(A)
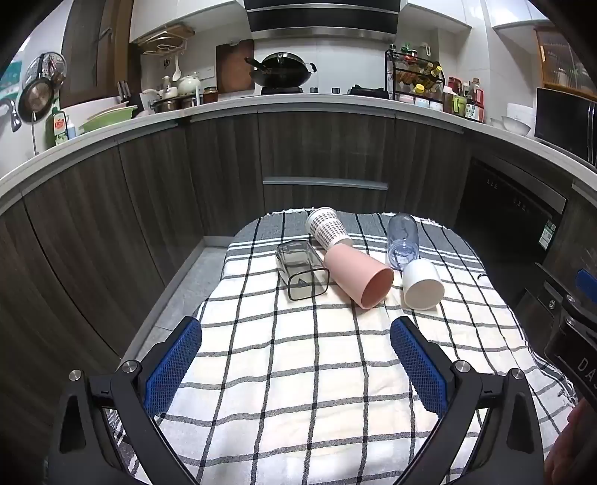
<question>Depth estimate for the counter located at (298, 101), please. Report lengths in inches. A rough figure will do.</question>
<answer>It's roughly 31 inches from the lens.</answer>
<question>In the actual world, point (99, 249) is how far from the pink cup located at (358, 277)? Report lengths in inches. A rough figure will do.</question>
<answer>About 29 inches.</answer>
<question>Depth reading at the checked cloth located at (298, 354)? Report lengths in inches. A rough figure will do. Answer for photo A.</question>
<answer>I'd say 11 inches.</answer>
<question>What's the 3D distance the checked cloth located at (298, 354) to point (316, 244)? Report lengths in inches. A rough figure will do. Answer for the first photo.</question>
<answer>My estimate is 10 inches.</answer>
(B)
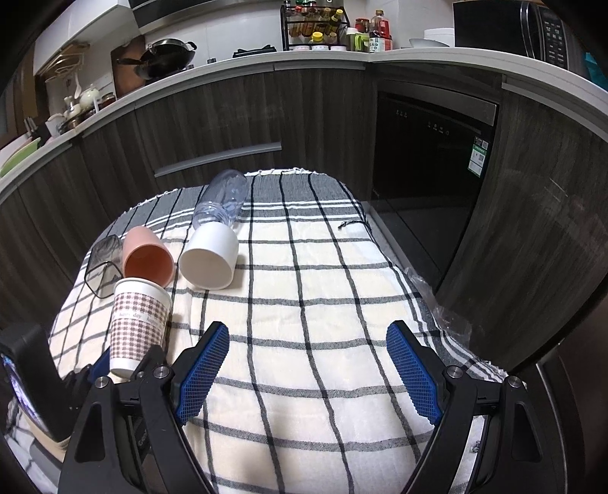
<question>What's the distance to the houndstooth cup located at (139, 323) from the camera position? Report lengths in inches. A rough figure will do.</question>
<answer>It's 7 inches away.</answer>
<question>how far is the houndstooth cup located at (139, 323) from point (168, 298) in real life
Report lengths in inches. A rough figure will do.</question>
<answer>2 inches or so.</answer>
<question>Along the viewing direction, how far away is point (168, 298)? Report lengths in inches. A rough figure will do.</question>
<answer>That's 8 inches.</answer>
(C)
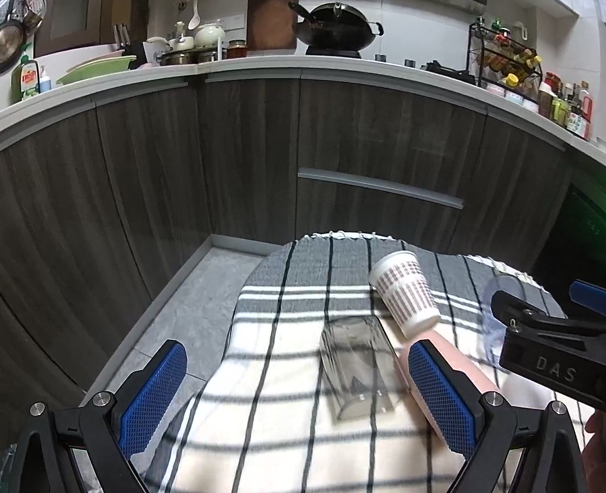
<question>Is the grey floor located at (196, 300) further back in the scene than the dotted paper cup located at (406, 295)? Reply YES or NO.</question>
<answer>YES</answer>
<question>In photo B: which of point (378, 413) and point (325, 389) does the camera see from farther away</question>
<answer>That would be point (325, 389).</answer>
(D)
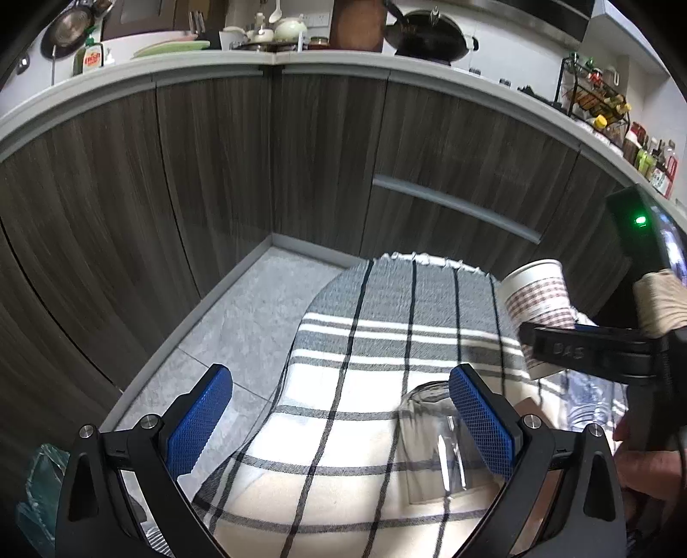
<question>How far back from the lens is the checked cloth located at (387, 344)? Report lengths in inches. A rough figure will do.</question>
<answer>11 inches or so.</answer>
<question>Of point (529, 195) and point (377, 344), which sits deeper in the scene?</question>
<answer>Point (529, 195) is further away.</answer>
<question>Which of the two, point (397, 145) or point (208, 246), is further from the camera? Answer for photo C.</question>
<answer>Looks like point (208, 246).</answer>
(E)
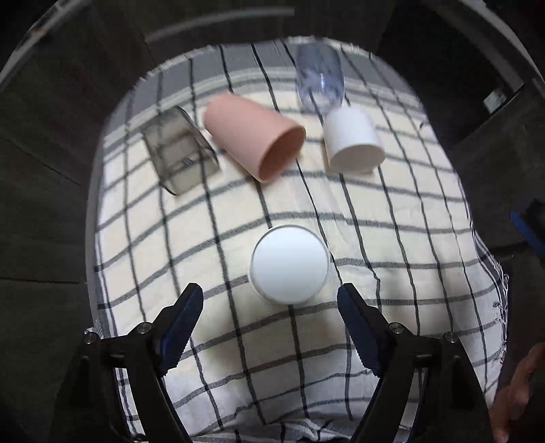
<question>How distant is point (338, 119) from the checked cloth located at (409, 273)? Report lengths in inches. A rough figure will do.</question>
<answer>The distance is about 8 inches.</answer>
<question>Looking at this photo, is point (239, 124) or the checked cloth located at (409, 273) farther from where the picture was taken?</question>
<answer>The checked cloth located at (409, 273).</answer>
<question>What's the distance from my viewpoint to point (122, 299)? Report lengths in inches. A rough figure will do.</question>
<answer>Somewhere near 8 inches.</answer>
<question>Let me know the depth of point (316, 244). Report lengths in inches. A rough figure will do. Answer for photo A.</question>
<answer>Depth: 19 inches.</answer>
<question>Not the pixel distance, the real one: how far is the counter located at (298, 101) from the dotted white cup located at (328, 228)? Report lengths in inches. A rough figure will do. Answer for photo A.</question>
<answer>26 inches or so.</answer>
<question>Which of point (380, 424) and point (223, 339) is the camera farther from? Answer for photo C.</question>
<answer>Point (223, 339) is more distant.</answer>
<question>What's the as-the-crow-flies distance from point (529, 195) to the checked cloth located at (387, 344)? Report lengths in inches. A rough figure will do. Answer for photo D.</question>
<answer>Looks like 28 inches.</answer>
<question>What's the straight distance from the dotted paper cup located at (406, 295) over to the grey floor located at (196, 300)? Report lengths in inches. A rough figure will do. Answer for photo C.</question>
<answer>Just about 34 inches.</answer>
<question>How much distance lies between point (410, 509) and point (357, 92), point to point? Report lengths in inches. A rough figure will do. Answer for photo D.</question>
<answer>Somewhere around 35 inches.</answer>
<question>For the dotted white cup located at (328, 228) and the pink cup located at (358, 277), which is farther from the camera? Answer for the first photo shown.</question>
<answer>The dotted white cup is the farther one.</answer>
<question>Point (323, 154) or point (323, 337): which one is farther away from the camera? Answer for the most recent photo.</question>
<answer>It's point (323, 154).</answer>
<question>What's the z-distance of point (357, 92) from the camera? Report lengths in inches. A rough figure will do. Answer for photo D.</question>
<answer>I'd estimate 24 inches.</answer>
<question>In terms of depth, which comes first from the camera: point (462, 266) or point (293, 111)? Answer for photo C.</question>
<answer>Point (462, 266), I think.</answer>
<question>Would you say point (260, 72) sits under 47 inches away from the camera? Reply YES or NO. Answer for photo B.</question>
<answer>YES</answer>
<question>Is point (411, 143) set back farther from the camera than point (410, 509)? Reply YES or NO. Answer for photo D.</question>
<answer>YES</answer>
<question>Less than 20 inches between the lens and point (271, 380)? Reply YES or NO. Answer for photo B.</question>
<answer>YES</answer>
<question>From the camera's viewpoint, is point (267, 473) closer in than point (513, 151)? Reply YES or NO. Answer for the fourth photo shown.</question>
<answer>YES</answer>
